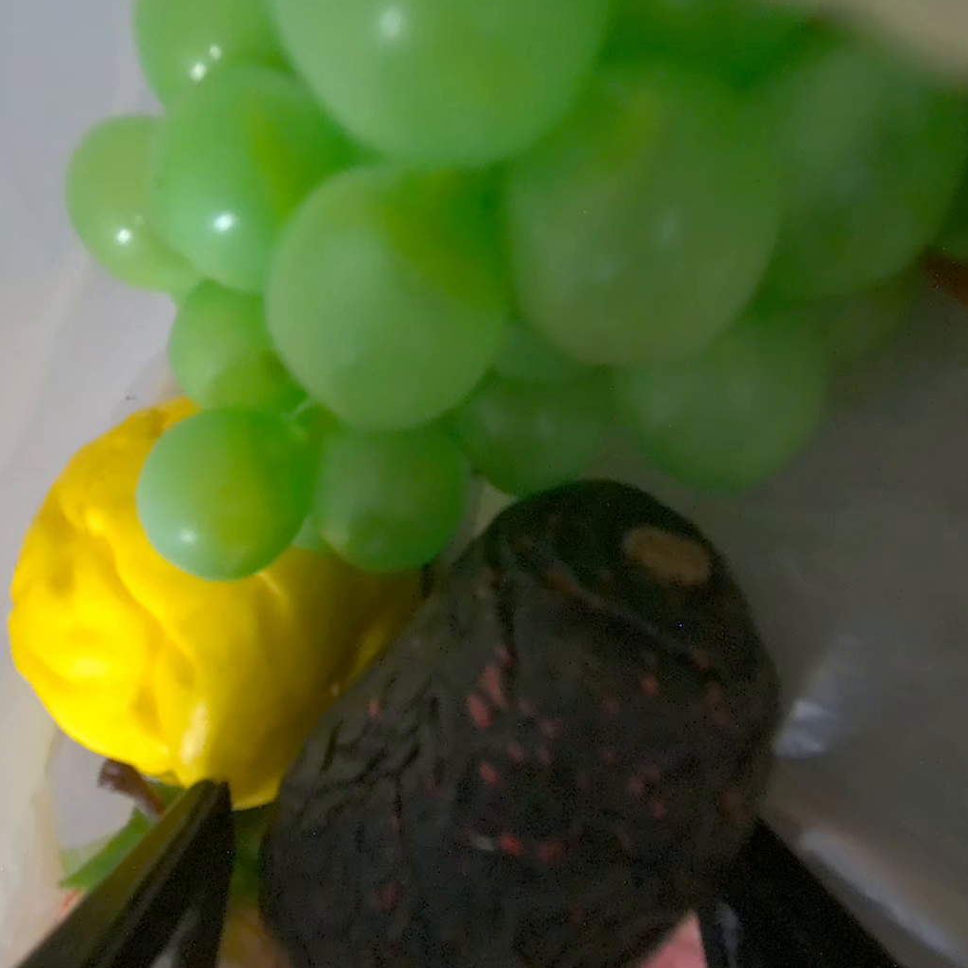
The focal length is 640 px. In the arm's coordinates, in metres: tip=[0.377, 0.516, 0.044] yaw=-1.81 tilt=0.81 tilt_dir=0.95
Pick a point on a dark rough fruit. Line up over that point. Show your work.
Dark rough fruit: at (537, 684)
Going straight down, the gripper lands at: (455, 810)
Offset right in the picture ≈ 0.024 m
Offset up in the picture ≈ 0.034 m
Picture right, in the arm's axes = (cos(yaw), sin(yaw)) = (cos(-1.81), sin(-1.81)) = (-0.237, -0.972)
Picture up, in the arm's axes = (-sin(yaw), cos(yaw)) = (0.972, -0.237)
Move = offset right * picture right + offset up * picture up = 0.024 * (-0.237, -0.972) + 0.034 * (0.972, -0.237) = (0.027, -0.031) m
New position = tip + move = (0.377, 0.516) + (0.027, -0.031) = (0.404, 0.485) m
Distance to move = sqrt(0.027^2 + (-0.031)^2) = 0.041 m
Lined up to begin with (within 0.02 m)? 0.041 >= 0.02, so no
